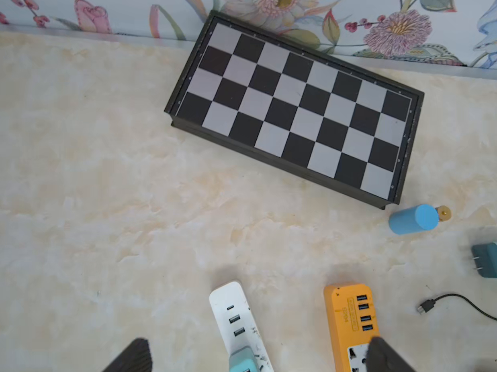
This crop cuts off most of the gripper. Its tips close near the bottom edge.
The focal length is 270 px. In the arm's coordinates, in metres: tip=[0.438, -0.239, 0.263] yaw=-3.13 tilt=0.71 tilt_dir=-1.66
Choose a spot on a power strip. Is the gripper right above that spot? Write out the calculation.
Power strip: at (232, 311)
Where the gripper would land: (243, 296)
Error right in the image ≈ -0.013 m
Error up in the image ≈ -0.015 m
Image right, in the arm's axes = (cos(yaw), sin(yaw)) = (cos(-3.13), sin(-3.13)) = (-1.000, -0.012)
Image up, in the arm's axes = (-sin(yaw), cos(yaw)) = (0.012, -1.000)
Move = error right × image right + error up × image up = -0.013 × (-1.000, -0.012) + (-0.015) × (0.012, -1.000) = (0.013, 0.015) m
New position = tip + move = (0.438, -0.239) + (0.013, 0.015) = (0.451, -0.224) m
Distance to move = √(0.013² + 0.015²) = 0.01985 m
Lined up (within 0.02 m)? 0.01985 < 0.02, so yes
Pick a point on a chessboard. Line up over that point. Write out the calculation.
Chessboard: at (280, 102)
Where the gripper would land: (243, 296)
Error right in the image ≈ 0.046 m
Error up in the image ≈ 0.228 m
Image right, in the arm's axes = (cos(yaw), sin(yaw)) = (cos(-3.13), sin(-3.13)) = (-1.000, -0.012)
Image up, in the arm's axes = (-sin(yaw), cos(yaw)) = (0.012, -1.000)
Move = error right × image right + error up × image up = 0.046 × (-1.000, -0.012) + 0.228 × (0.012, -1.000) = (-0.043, -0.229) m
New position = tip + move = (0.438, -0.239) + (-0.043, -0.229) = (0.395, -0.468) m
Distance to move = √((-0.043)² + (-0.229)²) = 0.233 m
Lined up to begin with (within 0.02 m)? 0.233 ≥ 0.02, so no
